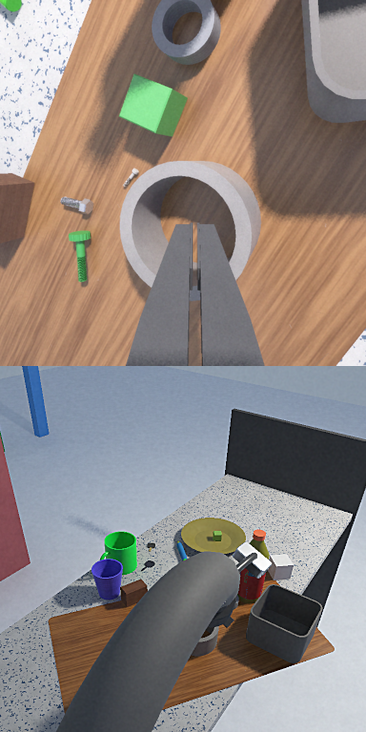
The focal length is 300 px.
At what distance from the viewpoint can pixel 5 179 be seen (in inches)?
11.66

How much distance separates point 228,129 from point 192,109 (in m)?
0.035

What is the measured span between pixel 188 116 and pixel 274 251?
0.417 feet

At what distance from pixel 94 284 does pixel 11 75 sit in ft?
0.753

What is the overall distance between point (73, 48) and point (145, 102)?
0.117 metres

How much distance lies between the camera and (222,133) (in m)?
0.238

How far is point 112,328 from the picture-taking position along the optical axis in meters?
0.290

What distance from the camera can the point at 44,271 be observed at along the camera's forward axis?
317 millimetres

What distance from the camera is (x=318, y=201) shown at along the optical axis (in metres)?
0.216

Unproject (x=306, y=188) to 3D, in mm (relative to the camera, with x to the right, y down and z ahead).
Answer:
(90, 4, 218)

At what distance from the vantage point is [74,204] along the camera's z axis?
28.4 centimetres

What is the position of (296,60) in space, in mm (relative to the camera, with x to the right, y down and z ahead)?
(82, -88, 215)

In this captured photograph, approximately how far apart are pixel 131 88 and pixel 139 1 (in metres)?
0.088

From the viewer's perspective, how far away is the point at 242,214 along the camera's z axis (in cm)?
18.8

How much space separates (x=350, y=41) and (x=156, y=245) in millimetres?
202

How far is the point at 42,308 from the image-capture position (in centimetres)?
32.1

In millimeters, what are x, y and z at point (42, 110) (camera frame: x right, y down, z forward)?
(-140, -72, 304)

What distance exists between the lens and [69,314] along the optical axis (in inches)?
12.13
